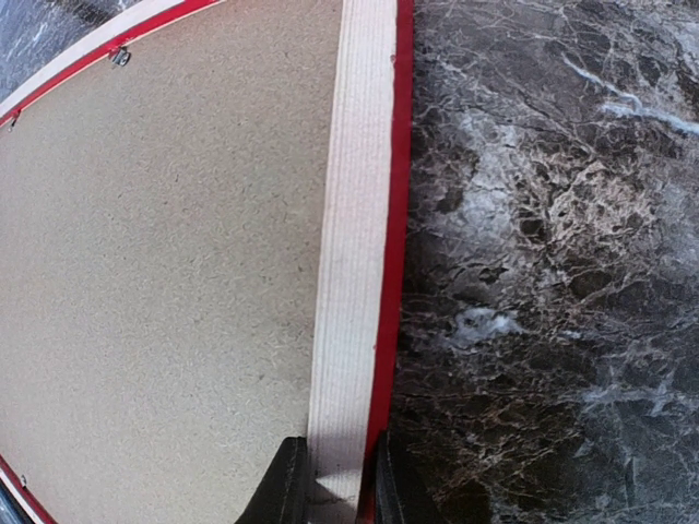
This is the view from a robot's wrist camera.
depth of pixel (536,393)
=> Maybe 0.085 m.
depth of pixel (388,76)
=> Maybe 0.087 m.
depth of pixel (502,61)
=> Maybe 0.090 m.
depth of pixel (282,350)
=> Maybe 0.110 m.
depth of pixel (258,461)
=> Maybe 0.113 m.
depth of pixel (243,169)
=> Maybe 0.118 m.
